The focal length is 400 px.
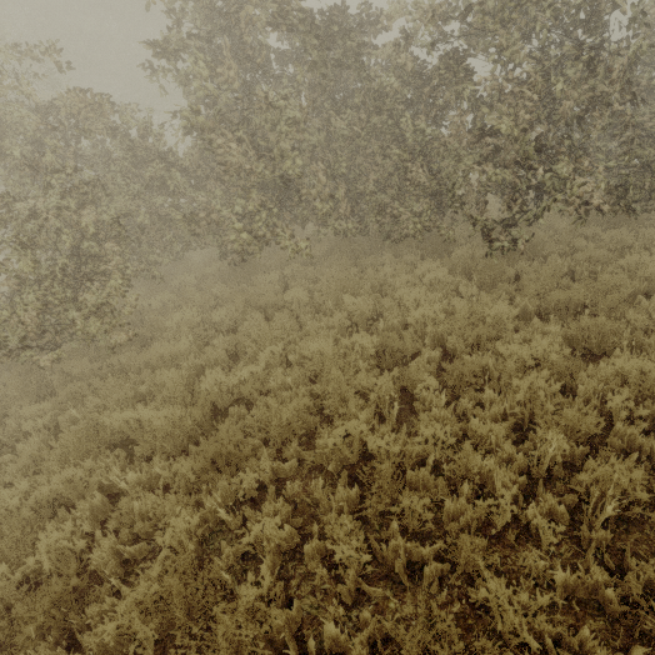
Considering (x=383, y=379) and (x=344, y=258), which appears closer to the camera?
(x=383, y=379)

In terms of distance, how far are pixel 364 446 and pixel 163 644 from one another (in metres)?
2.72

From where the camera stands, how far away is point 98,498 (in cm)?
503

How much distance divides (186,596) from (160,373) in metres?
3.69

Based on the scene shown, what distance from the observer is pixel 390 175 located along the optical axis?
9.44 meters

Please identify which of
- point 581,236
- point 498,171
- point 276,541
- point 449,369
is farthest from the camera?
point 581,236

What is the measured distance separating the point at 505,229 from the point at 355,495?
19.5 ft

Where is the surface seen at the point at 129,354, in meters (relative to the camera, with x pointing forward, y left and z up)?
(7.92, 3.78, -0.49)

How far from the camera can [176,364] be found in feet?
25.6

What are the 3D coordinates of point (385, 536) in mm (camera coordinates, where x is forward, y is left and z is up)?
(4188, -604, -2123)

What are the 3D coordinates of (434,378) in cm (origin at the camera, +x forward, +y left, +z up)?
(608, -164, -76)

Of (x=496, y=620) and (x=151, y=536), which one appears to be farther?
(x=151, y=536)

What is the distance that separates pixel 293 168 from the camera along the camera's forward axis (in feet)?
24.9

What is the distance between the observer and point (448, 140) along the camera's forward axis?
8142 millimetres

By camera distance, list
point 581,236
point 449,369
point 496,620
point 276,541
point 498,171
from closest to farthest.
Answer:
point 496,620 < point 276,541 < point 449,369 < point 498,171 < point 581,236

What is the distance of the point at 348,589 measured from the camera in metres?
3.72

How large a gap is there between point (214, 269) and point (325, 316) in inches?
152

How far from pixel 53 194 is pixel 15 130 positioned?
88.5 inches

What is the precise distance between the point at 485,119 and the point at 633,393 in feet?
17.8

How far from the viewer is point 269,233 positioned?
8.30 metres

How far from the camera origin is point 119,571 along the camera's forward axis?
4438 millimetres

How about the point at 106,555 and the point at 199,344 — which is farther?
the point at 199,344

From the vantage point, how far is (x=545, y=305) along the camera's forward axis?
6731mm
